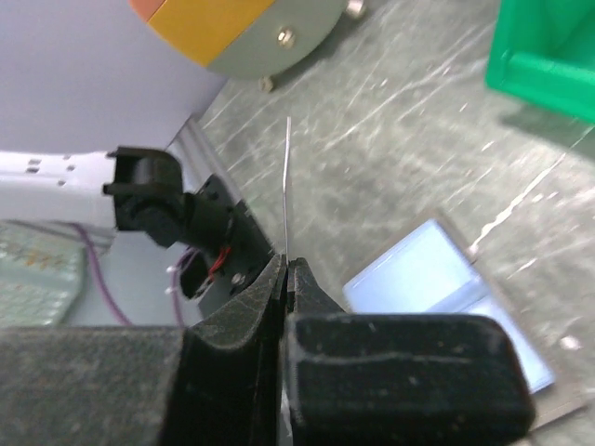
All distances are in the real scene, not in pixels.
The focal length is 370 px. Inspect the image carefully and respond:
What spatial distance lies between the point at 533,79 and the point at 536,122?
0.040m

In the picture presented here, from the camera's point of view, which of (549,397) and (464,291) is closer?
(549,397)

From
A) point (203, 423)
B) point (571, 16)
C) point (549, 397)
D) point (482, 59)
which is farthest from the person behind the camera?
point (482, 59)

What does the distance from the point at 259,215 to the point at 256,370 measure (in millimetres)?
391

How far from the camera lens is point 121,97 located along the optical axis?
59.7 centimetres

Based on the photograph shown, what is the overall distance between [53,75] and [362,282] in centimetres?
55.2

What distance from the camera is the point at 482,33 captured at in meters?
0.327

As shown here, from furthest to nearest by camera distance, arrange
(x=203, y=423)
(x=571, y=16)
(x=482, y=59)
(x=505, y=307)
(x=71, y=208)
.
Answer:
(x=71, y=208)
(x=482, y=59)
(x=571, y=16)
(x=505, y=307)
(x=203, y=423)

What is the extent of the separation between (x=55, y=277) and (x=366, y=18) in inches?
27.21

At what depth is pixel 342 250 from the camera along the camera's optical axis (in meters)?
0.346

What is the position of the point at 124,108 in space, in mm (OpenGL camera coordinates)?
(-303, 189, -610)

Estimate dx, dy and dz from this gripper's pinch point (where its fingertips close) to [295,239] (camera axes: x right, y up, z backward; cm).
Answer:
(-0.7, -0.3, -24.1)

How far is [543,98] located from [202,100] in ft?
1.817

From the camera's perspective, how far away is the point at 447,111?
324mm

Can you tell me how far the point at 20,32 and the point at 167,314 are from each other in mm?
433

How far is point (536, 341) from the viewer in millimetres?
225

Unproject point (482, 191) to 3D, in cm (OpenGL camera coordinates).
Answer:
(13.7, 2.2, -27.9)

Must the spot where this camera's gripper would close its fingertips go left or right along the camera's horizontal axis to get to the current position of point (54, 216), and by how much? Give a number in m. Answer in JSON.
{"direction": "left", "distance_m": 0.231}

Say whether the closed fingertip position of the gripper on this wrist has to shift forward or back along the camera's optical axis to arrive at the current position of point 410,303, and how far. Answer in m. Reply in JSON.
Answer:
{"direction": "forward", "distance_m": 0.122}

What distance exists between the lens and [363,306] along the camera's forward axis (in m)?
0.296

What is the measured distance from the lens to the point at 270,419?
0.244 feet

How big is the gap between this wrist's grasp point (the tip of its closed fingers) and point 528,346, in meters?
0.164

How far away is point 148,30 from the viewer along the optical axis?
1.825ft

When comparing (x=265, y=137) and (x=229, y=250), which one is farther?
(x=265, y=137)

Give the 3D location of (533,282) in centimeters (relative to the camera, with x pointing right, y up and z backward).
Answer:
(15.0, -4.0, -23.7)

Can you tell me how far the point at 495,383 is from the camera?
0.099 ft
